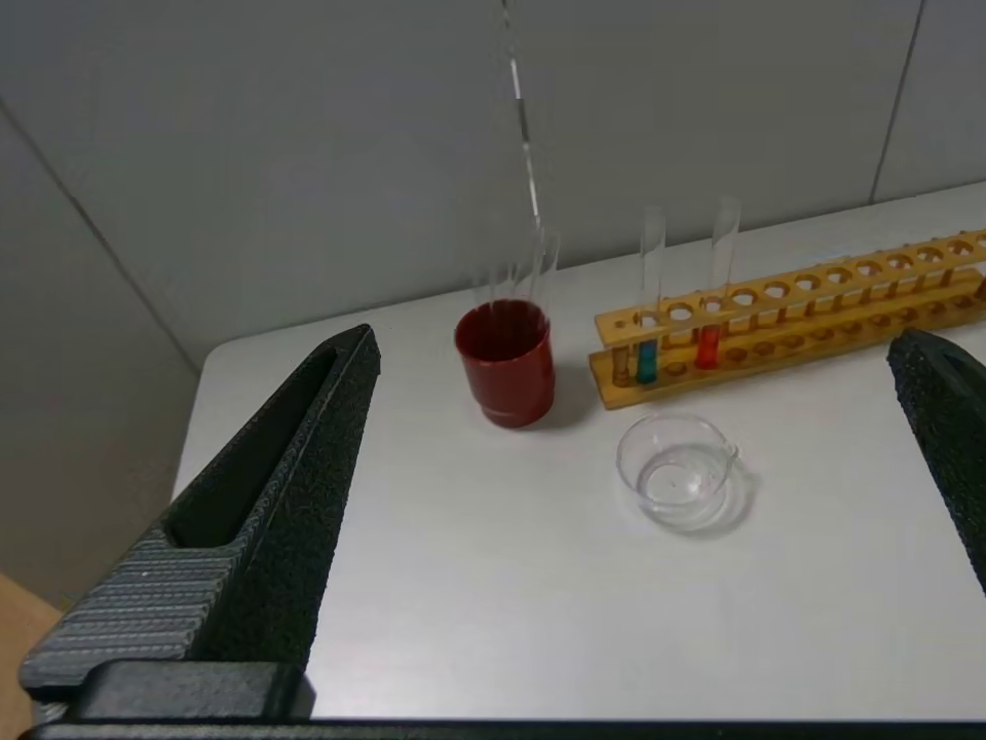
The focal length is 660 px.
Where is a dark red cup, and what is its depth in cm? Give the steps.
Pixel: (502, 330)
Edges: (492, 302), (531, 421)
Size in pixels = √((531 - 492)² + (421 - 302)²) = 125 px
Actual size ≈ 11.0 cm
Distance = focal length · actual size / size in pixels = 660 · 11.0 / 125 = 58.1 cm
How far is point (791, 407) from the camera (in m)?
0.57
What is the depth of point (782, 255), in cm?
72.5
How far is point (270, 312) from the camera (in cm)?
72.0
